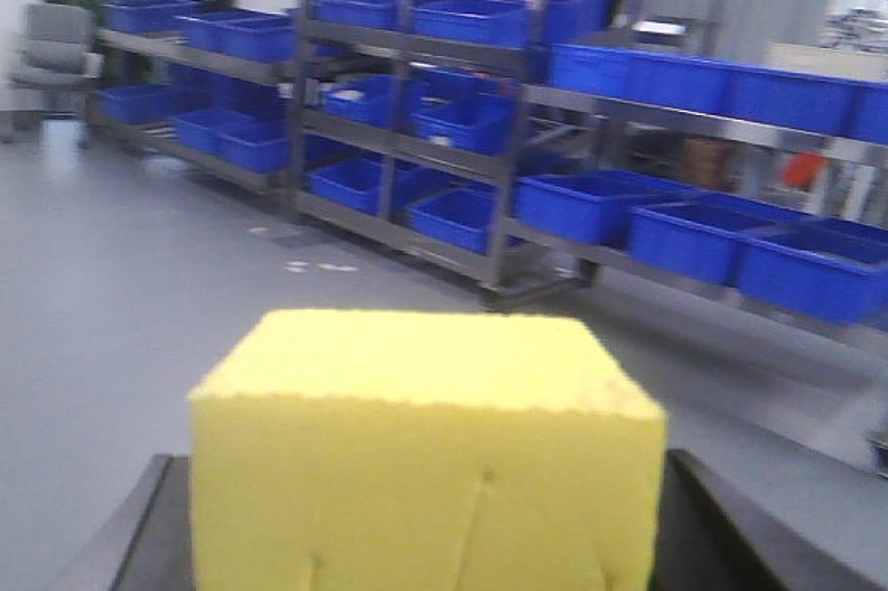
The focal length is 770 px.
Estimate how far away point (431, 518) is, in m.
0.083
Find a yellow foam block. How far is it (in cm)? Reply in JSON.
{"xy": [425, 490], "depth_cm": 8.2}
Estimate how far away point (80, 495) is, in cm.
173.7
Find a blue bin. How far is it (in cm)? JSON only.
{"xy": [694, 241], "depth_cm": 237.2}
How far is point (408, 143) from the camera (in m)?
3.191
